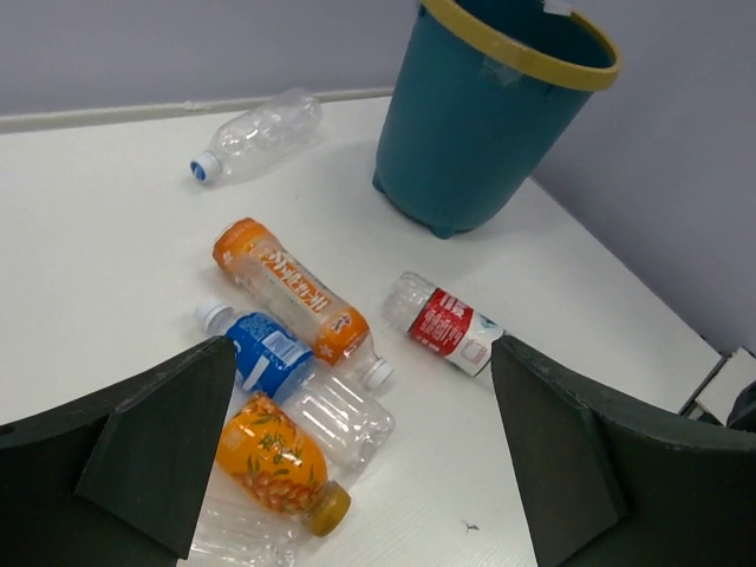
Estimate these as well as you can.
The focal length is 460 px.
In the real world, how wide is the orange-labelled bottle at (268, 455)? 2.3 in
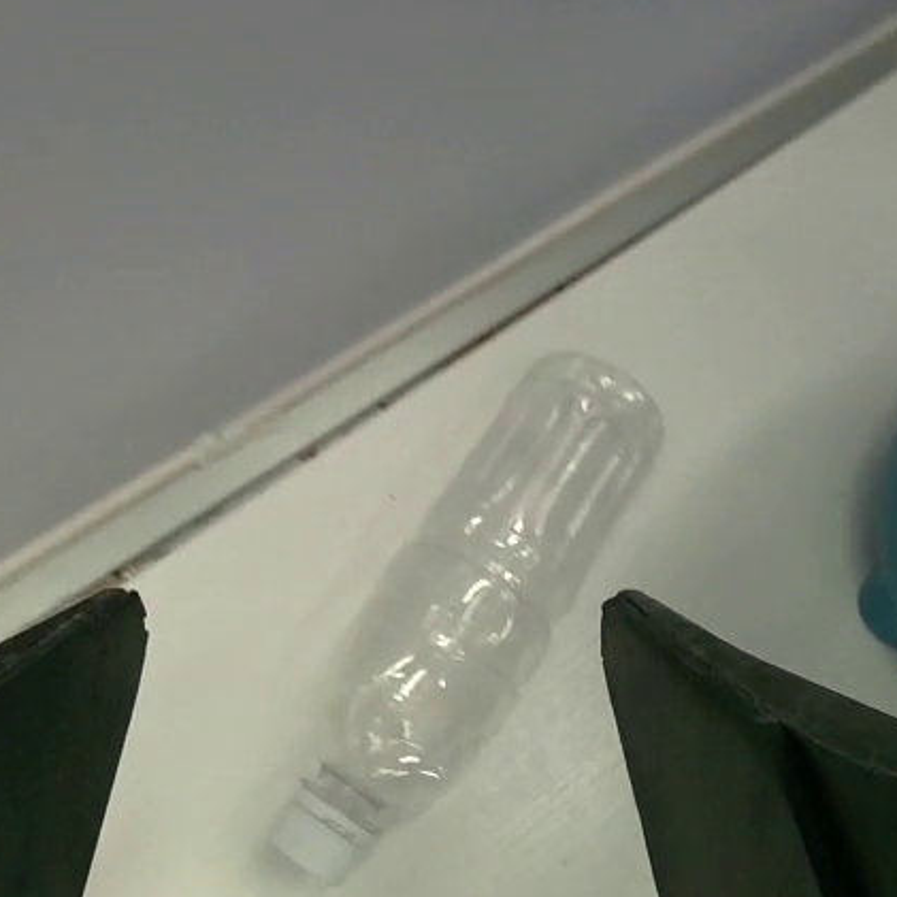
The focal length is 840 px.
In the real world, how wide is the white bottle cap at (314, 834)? 1.2 in
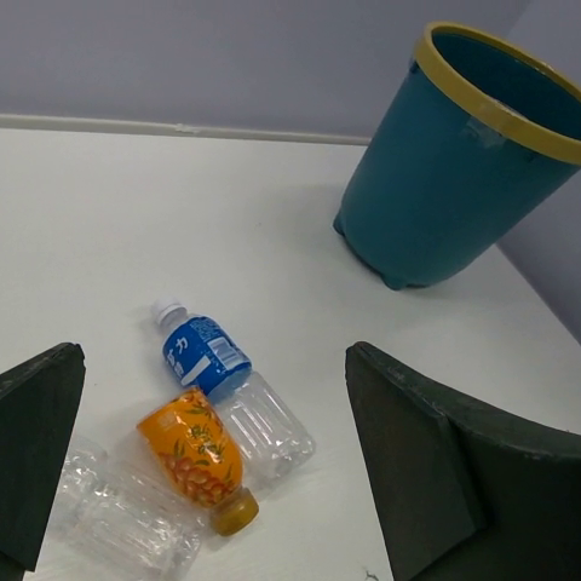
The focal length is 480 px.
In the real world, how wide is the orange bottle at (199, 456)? 2.4 in
